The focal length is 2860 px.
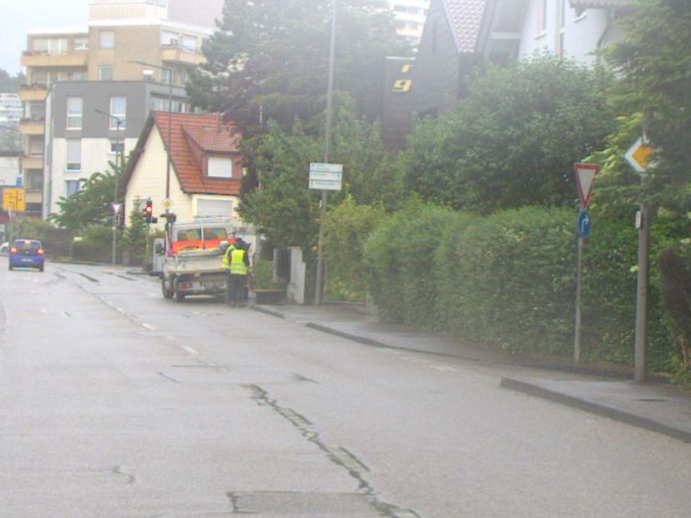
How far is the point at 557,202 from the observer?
4960 centimetres

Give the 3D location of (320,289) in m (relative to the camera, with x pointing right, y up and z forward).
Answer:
(-0.66, -0.82, 76.22)

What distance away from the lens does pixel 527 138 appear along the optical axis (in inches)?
1908

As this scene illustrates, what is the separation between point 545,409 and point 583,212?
56.2 feet

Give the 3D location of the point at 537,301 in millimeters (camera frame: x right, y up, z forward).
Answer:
(3114, -693, 46797)

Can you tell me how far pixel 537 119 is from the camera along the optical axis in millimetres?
48649

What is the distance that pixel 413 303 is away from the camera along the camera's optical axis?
58034 millimetres

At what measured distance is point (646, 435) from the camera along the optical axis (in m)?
25.3

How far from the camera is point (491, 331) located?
49913 millimetres

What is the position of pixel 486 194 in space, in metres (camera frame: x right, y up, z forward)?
(2.79, 1.27, 56.98)

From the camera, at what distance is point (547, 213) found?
154ft

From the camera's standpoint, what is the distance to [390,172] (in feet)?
256

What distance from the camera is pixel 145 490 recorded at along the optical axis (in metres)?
19.1
